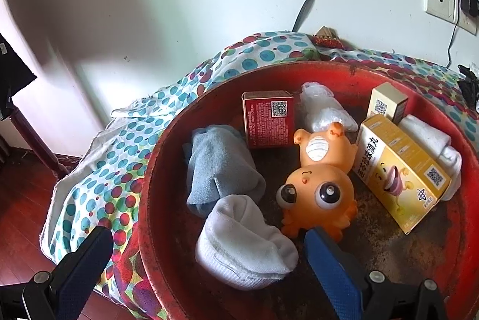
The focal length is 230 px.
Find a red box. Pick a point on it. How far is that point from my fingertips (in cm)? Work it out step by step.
Where the fingertips would meet: at (207, 222), depth: about 13.1 cm
Red box: at (269, 122), depth: about 18.4 cm
Forward = object depth - fingertip depth = 18.4 - 13.1 = 5.3 cm
Right of the fingertips: about 5.1 cm
Down from the fingertips: about -6.8 cm
Total distance = sqrt(forward^2 + right^2 + down^2) = sqrt(5.3^2 + 5.1^2 + (-6.8)^2) = 10.0 cm
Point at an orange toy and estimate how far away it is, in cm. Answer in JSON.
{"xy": [317, 185], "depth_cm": 12.8}
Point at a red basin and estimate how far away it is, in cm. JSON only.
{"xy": [150, 193], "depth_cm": 16.0}
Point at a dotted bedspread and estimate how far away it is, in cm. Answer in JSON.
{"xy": [98, 178], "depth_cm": 40.4}
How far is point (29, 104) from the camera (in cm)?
93.0
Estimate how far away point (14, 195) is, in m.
1.258
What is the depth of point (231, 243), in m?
0.110
